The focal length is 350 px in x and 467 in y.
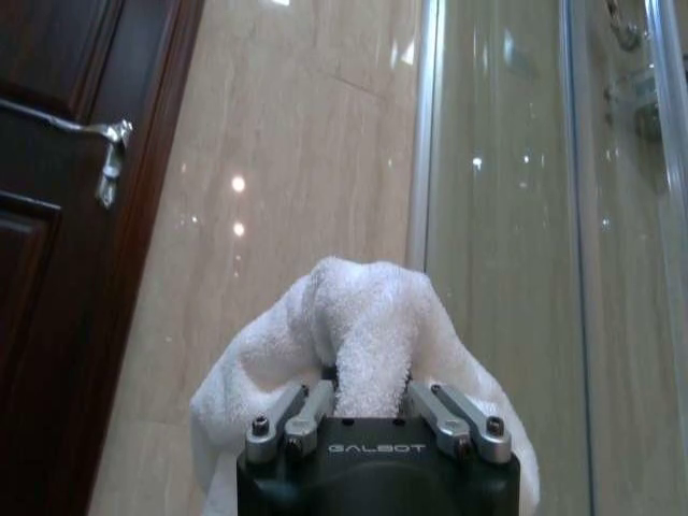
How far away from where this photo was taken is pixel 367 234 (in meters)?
0.678

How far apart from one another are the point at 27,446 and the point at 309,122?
0.642m

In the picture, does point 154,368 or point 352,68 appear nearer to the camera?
point 154,368

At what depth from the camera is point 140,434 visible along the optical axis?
51.3 cm

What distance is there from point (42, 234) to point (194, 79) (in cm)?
35.7

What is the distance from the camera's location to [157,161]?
0.627m

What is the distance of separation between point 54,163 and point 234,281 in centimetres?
42.7

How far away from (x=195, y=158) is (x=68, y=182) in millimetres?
284

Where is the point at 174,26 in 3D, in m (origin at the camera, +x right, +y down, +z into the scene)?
(-0.343, -0.352, 0.687)

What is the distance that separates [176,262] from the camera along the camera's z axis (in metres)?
0.570

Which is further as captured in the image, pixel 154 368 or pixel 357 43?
pixel 357 43

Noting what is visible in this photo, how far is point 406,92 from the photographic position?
31.43 inches

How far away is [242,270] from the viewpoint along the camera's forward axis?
0.591 meters

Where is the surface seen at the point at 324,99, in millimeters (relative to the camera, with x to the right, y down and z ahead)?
(-49, -255, 725)

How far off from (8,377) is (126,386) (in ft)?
0.819

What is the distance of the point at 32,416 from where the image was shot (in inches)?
22.81

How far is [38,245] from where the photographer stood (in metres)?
0.641

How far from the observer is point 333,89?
73.5cm

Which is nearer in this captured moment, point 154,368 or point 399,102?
point 154,368

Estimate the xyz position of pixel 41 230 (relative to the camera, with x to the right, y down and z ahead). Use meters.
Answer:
(-0.574, -0.045, 0.646)

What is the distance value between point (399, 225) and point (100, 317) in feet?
1.723
